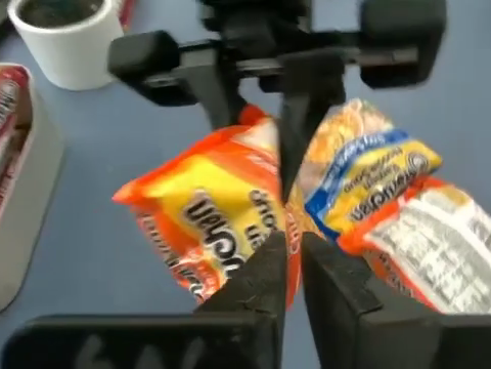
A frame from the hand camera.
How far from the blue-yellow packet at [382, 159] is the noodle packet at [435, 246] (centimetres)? roughly 8.8 centimeters
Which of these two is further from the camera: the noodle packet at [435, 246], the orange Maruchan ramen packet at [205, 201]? the noodle packet
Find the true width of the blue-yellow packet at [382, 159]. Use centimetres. roughly 6.4 centimeters
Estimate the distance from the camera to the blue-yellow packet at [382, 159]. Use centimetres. roughly 29.6 centimeters
